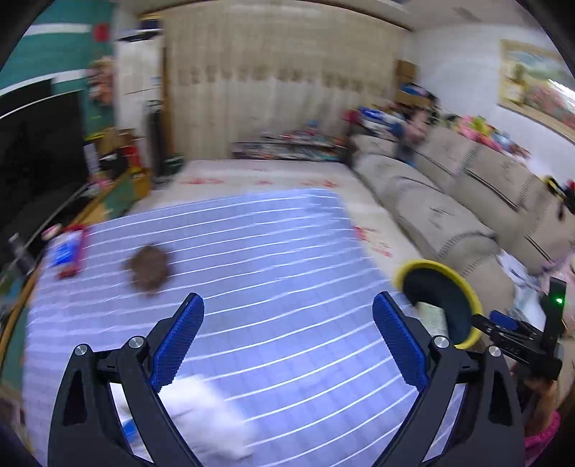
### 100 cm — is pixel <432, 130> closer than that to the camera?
No

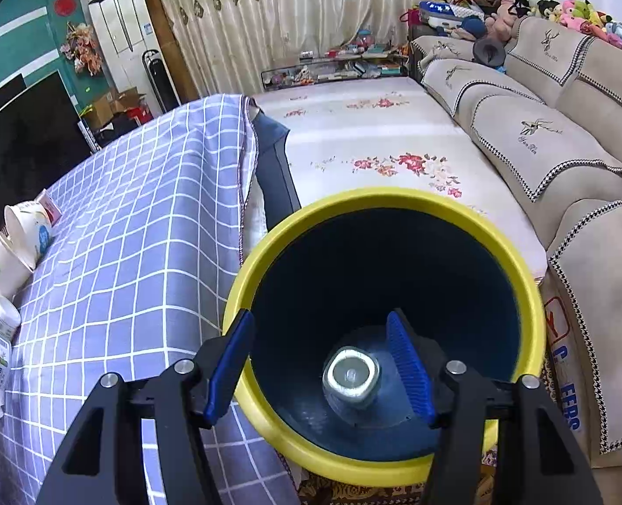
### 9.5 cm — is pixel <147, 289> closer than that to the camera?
No

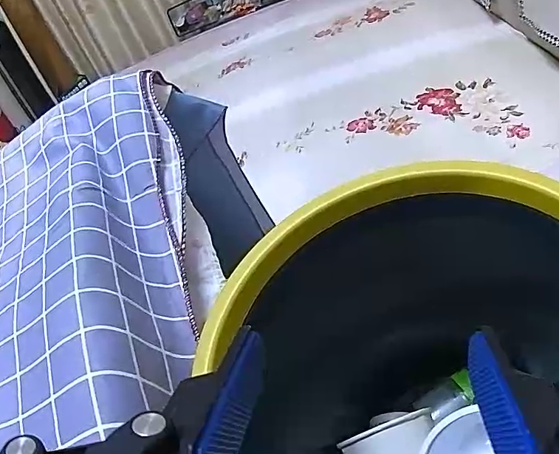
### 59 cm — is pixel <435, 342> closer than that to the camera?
Yes

